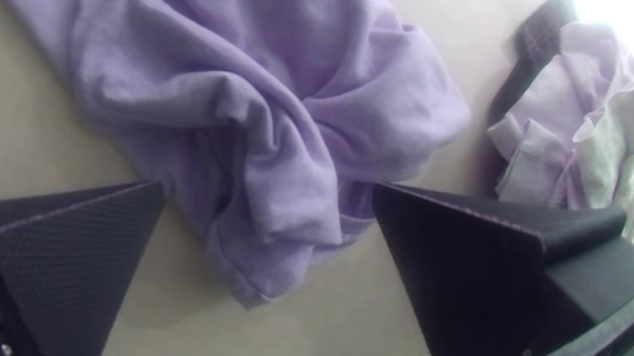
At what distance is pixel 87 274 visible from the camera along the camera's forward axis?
6.3 centimetres

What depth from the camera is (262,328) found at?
0.230m

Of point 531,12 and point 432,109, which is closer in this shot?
point 432,109

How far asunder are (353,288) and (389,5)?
0.646 ft

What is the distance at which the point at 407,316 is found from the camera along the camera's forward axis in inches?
10.85

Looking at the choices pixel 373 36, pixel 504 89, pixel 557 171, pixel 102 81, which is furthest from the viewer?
pixel 504 89

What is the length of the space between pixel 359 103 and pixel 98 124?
14.3cm

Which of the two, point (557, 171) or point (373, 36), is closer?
point (373, 36)

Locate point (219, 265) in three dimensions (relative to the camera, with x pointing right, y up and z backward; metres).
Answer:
(-0.049, -0.047, -0.167)

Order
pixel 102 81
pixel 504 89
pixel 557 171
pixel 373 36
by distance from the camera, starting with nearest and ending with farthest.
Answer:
pixel 102 81 < pixel 373 36 < pixel 557 171 < pixel 504 89

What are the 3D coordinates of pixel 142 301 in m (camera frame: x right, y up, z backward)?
(-0.111, -0.089, -0.197)

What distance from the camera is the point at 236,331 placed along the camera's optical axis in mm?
224

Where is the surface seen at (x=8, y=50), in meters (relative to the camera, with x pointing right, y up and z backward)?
(-0.190, 0.067, -0.134)

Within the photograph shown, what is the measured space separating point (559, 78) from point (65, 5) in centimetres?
38.0

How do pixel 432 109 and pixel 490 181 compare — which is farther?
pixel 490 181

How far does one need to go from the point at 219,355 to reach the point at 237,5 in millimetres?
240

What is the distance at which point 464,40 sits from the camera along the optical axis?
0.243 meters

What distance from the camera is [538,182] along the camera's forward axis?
0.747 feet

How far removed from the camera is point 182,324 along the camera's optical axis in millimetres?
210

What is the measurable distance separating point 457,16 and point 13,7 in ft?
1.076

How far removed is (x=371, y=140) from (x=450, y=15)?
14.4cm

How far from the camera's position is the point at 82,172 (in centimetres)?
16.9

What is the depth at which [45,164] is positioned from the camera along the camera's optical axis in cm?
15.9
